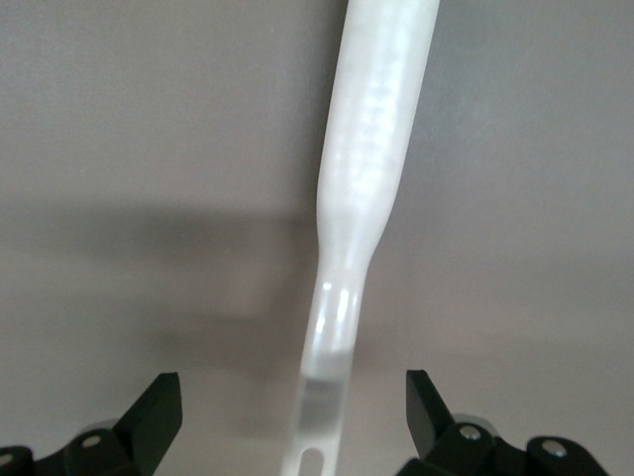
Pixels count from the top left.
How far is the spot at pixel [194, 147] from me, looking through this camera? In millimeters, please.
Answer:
215 millimeters
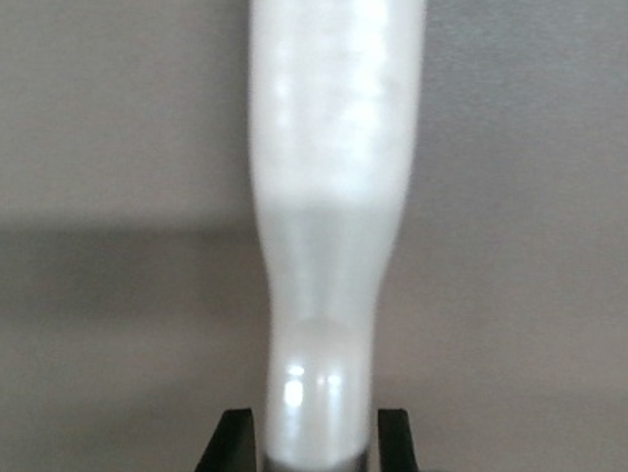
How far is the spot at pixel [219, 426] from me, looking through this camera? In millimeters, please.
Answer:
151 millimeters
